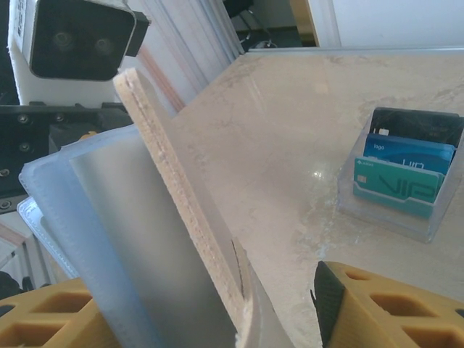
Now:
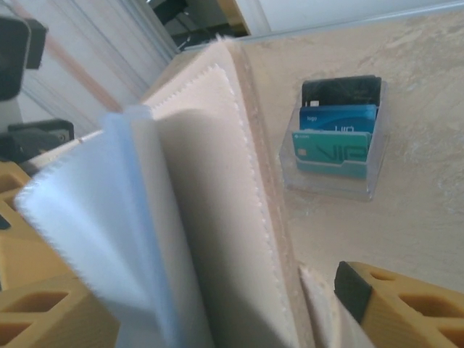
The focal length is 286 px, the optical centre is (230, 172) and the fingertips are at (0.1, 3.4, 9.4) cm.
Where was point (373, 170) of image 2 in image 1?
[438, 212]
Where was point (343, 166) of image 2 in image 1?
[406, 202]
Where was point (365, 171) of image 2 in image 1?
[430, 212]
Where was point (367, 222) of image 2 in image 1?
[423, 265]
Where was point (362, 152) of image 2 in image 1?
[429, 192]
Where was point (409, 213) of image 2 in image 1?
out of view
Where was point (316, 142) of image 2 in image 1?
[379, 172]
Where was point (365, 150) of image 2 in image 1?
[434, 191]
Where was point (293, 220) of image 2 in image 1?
[340, 245]
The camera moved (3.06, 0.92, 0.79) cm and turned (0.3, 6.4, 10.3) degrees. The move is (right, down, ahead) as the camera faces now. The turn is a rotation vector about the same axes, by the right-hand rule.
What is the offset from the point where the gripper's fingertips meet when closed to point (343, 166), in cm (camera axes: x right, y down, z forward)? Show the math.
Same point in image 1: (406, 202)
Lens distortion: small
Corrected for the turn = (406, 202) rotated by (-0.3, -6.4, -10.3) degrees = (367, 174)
Parallax in x = 367 - 343 = 24 px
Pixels from centre = 367 - 230 = 137 px
Depth = (focal length * move right - pixels from centre * move ahead) / parallax = (286 * 3.06 - 137 * 0.79) / 24 = (875.16 - 108.23) / 24 = 766.93 / 24 = 32.0 cm
Right of the camera = (x - centre x) * depth / focal length = (343 - 230) * 32.0 / 286 = 12.6 cm
Down from the camera = (y - centre y) * depth / focal length = (166 - 172) * 32.0 / 286 = -0.7 cm
From the fingertips = (right, down, depth) - fingertips = (12.6, -0.7, 32.0) - (0.1, 3.4, 9.4) = (12.5, -4.1, 22.6) cm
If I closed now, would that point be between the fingertips? no
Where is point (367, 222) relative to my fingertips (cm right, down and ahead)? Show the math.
Same point in image 1: (423, 265)
Lens distortion: small
Corrected for the turn = (423, 265) rotated by (-0.3, -6.4, -10.3) degrees = (392, 229)
Parallax in x = 392 - 367 = 25 px
Pixels from centre = 392 - 230 = 162 px
Depth = (focal length * move right - pixels from centre * move ahead) / parallax = (286 * 3.06 - 162 * 0.79) / 25 = (875.16 - 127.98) / 25 = 747.18 / 25 = 29.9 cm
Right of the camera ~ 14.5 cm
Down from the camera ~ 5.3 cm
From the fingertips = (right, down, depth) - fingertips = (14.5, 5.3, 29.9) - (0.1, 3.4, 9.4) = (14.4, 1.9, 20.5) cm
If I closed now, would that point be between the fingertips? no
